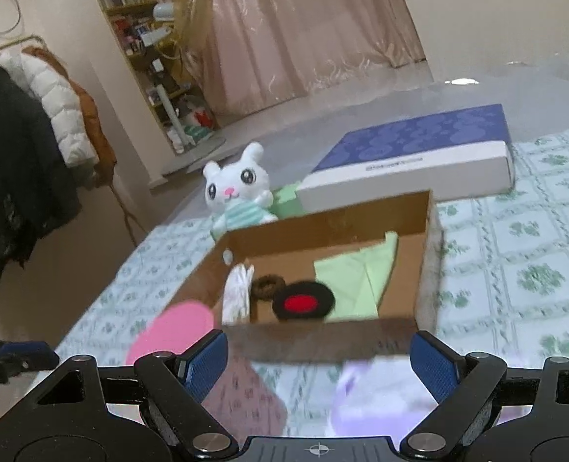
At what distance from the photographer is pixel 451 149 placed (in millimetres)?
510

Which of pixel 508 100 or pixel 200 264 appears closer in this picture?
pixel 200 264

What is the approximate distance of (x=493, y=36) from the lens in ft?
3.296

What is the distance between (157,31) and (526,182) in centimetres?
181.2

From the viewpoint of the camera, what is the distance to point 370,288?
16.48 inches

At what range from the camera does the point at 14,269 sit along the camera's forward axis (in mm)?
1163

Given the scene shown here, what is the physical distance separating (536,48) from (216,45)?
1828 mm

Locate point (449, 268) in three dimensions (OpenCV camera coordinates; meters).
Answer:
(0.190, 0.042, 0.393)

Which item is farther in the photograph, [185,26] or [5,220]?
[185,26]

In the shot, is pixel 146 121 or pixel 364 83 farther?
pixel 146 121

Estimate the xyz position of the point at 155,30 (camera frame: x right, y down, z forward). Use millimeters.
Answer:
(-692, -1043, 1621)

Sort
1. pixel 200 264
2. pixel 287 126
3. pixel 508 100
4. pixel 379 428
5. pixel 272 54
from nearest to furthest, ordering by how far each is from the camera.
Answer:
pixel 379 428
pixel 200 264
pixel 508 100
pixel 287 126
pixel 272 54

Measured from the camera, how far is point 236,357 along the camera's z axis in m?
0.298

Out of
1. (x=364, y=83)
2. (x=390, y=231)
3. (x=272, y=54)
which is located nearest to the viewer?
(x=390, y=231)

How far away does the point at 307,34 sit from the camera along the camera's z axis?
1.909 meters

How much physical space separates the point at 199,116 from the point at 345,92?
101.4 cm

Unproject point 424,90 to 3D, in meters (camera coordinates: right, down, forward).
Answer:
(0.449, -0.468, 1.084)

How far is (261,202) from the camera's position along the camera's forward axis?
0.634m

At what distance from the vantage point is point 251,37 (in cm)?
203.0

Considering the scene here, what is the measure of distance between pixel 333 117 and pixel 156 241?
0.733 meters

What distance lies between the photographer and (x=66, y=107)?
3.494 ft

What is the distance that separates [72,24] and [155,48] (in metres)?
0.521

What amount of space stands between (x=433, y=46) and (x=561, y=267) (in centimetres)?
110.3
